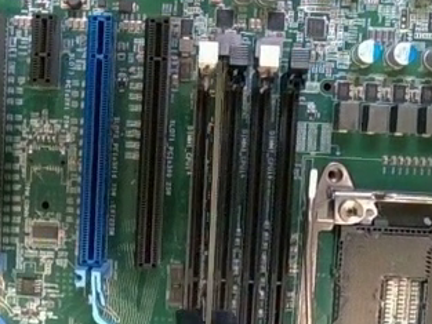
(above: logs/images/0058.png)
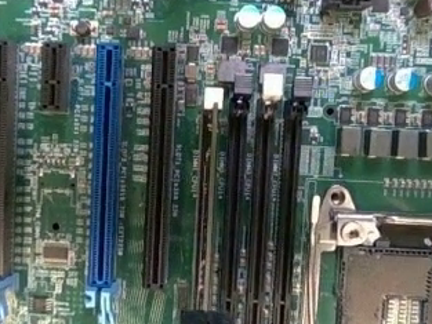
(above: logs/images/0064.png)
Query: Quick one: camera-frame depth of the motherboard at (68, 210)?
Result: 204 mm
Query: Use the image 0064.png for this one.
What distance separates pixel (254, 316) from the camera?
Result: 209 mm
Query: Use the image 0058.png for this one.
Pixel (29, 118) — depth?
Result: 196 mm
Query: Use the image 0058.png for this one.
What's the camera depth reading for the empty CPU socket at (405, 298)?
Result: 208 mm
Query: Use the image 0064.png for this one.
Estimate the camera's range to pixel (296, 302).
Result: 210 mm
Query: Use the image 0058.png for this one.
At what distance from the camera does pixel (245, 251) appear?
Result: 201 mm
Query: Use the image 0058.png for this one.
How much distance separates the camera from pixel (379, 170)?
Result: 207 mm
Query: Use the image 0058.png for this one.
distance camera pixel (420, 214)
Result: 207 mm
